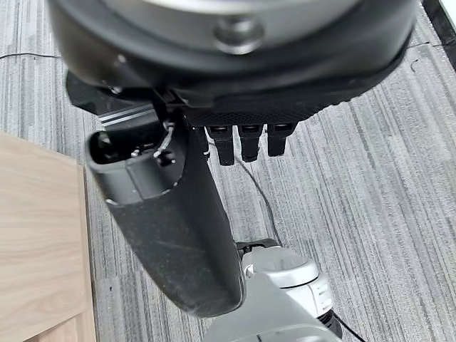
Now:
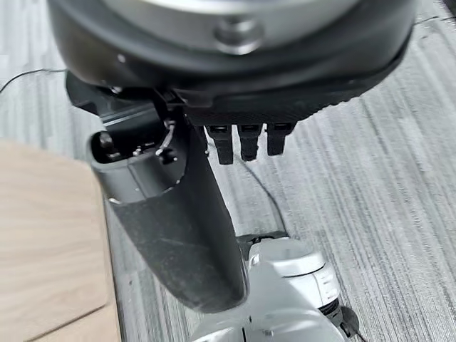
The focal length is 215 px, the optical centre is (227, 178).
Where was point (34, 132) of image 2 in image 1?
[12, 119]
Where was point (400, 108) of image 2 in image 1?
[389, 126]
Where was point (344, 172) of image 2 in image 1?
[334, 183]
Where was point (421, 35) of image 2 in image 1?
[413, 59]
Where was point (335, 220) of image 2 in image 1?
[324, 230]
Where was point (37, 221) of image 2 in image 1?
[14, 218]
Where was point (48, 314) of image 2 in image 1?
[23, 320]
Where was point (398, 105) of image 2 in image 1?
[388, 124]
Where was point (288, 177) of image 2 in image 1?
[280, 185]
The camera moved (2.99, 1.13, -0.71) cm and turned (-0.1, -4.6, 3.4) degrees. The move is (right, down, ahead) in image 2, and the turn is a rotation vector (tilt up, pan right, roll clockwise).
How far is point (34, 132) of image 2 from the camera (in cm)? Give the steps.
In image 1: (12, 119)
Lens distortion: small
Without the rotation = (12, 119) rotated by (0.1, 4.6, -3.4) degrees = (41, 134)
Parallax in x = 41 − 34 = 7 px, too small to triangulate
Depth by eye ≈ 80.1 cm
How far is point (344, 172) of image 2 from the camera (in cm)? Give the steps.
In image 1: (334, 183)
Lens distortion: small
Without the rotation = (334, 183) rotated by (0.1, 4.6, -3.4) degrees = (357, 176)
Parallax in x = 357 − 344 = 13 px
Pixels from centre = 357 − 227 = 130 px
Depth = (focal length × move right − pixels from centre × move ahead) / parallax = (215 × 2.99 − 130 × (-0.71)) / 13 = (642.85 − (-92.3)) / 13 = 735.15 / 13 = 56.5 cm
